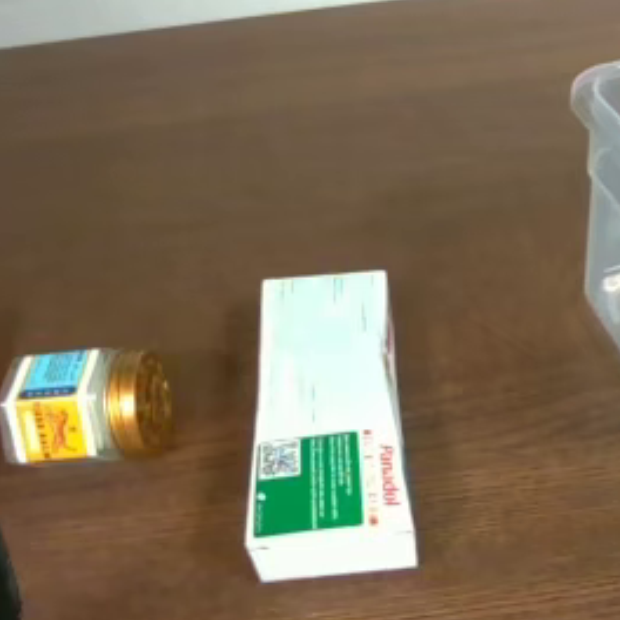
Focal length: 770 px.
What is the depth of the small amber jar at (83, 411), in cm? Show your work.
Real size: about 3.8 cm
Edge pixels: (80, 351), (87, 459)
Size in pixels = sqrt((87 - 80)^2 + (459 - 351)^2) = 108 px
Depth = focal length * real size / size in pixels = 770 * 3.8 / 108 = 27.1 cm
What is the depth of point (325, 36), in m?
0.555
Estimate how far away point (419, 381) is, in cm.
30.7
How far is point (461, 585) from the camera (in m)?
0.243
